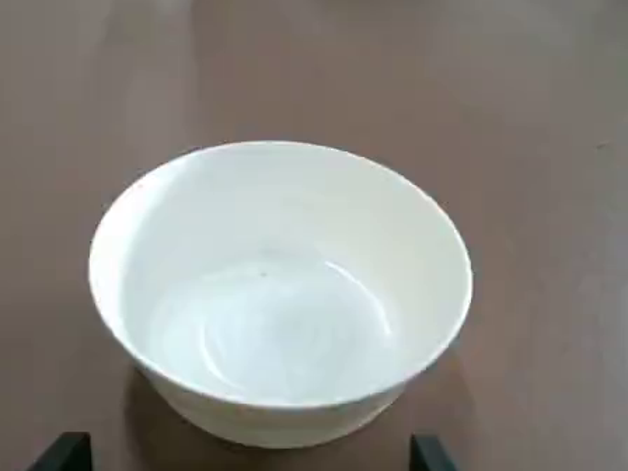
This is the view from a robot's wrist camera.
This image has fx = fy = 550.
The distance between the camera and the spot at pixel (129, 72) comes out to 35.1 cm.
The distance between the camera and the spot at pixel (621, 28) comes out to 47.7 cm.
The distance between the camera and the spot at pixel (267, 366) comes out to 18.9 cm.
